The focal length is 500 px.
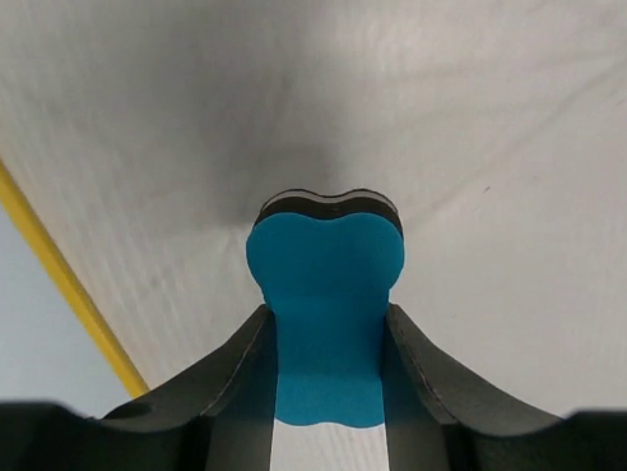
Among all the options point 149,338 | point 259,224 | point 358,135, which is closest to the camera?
point 259,224

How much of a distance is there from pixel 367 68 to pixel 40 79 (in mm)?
101

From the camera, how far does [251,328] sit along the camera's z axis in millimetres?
121

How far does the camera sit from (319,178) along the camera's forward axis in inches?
6.86

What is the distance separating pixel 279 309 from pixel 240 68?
7.8 cm

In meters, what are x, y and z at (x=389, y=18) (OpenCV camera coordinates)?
(0.024, -0.067, 0.156)

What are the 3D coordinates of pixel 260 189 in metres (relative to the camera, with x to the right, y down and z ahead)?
(-0.018, -0.016, 0.175)

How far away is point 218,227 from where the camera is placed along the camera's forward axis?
0.18 metres

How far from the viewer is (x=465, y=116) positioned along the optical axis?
16.9 cm

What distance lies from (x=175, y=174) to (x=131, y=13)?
4.9 cm

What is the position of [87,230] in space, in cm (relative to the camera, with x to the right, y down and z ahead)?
(-7.9, -0.2, 17.6)

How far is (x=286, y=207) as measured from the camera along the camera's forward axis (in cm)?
12.3

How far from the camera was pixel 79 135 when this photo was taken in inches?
6.44

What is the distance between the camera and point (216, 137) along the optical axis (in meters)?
0.17

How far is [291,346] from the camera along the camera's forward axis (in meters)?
0.14

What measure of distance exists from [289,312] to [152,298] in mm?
79

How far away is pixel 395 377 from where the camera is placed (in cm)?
10.5

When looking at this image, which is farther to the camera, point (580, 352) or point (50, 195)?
point (580, 352)

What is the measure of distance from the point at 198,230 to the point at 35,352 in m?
0.08

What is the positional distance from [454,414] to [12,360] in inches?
7.36

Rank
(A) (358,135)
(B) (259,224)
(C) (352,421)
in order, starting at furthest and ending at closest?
(A) (358,135), (C) (352,421), (B) (259,224)

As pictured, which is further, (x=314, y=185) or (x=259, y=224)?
(x=314, y=185)

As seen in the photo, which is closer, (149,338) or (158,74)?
(158,74)
